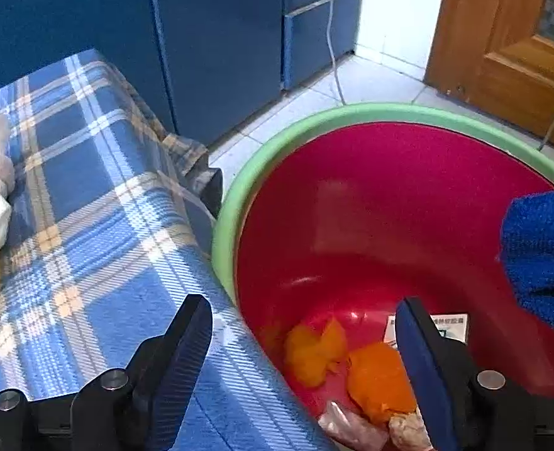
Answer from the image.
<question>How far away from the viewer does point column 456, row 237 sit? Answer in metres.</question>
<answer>Around 0.31 m.</answer>
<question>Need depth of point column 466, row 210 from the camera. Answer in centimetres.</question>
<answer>About 29 cm from the camera.</answer>
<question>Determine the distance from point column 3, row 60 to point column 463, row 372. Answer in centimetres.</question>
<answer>The distance is about 64 cm.</answer>
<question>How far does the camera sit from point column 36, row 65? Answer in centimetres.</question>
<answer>49 cm.</answer>
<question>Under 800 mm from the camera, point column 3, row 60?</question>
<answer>Yes.</answer>
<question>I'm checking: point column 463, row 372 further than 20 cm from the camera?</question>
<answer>No.</answer>
